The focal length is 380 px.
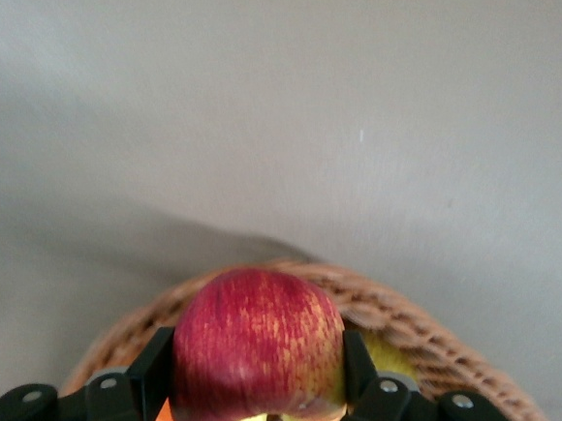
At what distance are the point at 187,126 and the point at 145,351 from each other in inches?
5.77

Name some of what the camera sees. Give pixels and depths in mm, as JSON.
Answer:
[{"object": "apple", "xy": [259, 354], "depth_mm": 117}]

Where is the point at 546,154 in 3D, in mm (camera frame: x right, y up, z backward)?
(195, 41, -273)

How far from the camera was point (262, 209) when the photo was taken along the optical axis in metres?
0.25

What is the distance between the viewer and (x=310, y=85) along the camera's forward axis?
0.797 feet

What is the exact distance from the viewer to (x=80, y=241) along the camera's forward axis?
0.780 feet

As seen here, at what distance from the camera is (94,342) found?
248mm

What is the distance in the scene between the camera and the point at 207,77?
0.767 feet

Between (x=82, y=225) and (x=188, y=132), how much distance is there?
89mm

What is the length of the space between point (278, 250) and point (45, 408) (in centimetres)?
17.0

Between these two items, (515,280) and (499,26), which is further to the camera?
(515,280)

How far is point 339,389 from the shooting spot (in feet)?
0.41

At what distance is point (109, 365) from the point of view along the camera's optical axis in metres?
0.18

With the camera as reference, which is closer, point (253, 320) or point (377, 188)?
point (253, 320)

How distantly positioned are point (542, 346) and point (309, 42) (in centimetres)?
29.7

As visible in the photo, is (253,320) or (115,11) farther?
(115,11)

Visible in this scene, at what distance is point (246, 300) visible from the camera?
0.13 metres

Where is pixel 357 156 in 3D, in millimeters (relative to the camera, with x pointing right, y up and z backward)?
(51, 37, -254)
